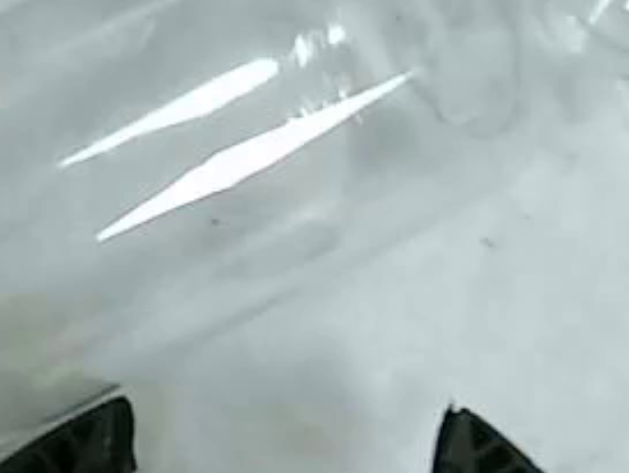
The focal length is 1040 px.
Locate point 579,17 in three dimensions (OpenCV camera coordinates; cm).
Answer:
(3.9, -3.2, 16.3)

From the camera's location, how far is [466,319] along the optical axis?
0.155 metres

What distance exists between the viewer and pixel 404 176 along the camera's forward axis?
6.08 inches

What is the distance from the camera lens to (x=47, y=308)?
5.60 inches

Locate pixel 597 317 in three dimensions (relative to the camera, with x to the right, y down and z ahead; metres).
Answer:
(0.042, 0.012, 0.159)

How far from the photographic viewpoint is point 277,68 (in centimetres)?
15.0

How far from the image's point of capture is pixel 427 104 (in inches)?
6.12

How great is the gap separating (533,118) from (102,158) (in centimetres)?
6.4

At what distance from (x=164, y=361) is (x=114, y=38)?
4.6 centimetres

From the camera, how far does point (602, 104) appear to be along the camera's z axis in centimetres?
16.4

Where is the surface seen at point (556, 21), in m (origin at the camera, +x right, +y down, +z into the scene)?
(0.036, -0.032, 0.163)

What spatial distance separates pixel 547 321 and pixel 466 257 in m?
0.015

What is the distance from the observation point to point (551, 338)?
0.515ft

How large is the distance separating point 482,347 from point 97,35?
7.1cm

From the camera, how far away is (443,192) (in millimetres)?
157

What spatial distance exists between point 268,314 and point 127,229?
0.024 meters

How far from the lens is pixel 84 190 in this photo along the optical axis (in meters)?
0.142

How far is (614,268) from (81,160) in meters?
0.080
